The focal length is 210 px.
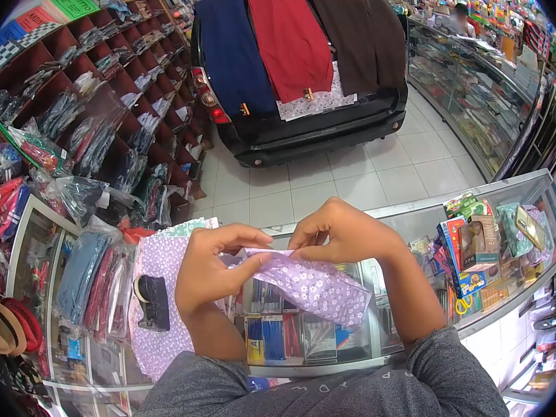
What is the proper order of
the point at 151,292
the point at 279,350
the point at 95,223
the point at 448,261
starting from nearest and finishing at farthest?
1. the point at 448,261
2. the point at 151,292
3. the point at 279,350
4. the point at 95,223

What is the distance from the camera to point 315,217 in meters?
0.25

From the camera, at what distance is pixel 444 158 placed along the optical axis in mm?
1590

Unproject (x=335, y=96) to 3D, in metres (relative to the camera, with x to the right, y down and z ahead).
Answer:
(0.350, -0.678, 1.129)

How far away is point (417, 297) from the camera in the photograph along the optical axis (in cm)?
23.8

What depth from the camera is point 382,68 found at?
38.35 inches

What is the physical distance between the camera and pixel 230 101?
1140 millimetres

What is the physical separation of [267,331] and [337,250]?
1.653 feet

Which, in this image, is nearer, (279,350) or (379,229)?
(379,229)

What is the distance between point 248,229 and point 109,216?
1.13 m

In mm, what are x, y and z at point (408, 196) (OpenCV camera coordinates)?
(1056, -90, 1497)

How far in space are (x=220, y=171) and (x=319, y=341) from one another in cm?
201.7

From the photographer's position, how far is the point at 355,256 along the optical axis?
230 millimetres

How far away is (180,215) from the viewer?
5.906 ft

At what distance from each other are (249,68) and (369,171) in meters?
1.30

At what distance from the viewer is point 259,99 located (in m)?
1.12

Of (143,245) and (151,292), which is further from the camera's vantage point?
(143,245)

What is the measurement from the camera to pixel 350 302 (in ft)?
1.05

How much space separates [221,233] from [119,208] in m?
1.18

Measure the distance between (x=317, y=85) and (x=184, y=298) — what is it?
1188 millimetres

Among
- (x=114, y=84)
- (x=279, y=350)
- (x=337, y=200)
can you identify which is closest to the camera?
(x=337, y=200)

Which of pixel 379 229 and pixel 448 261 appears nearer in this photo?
pixel 379 229

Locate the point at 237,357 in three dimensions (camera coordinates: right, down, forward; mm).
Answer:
(-77, 285, 330)
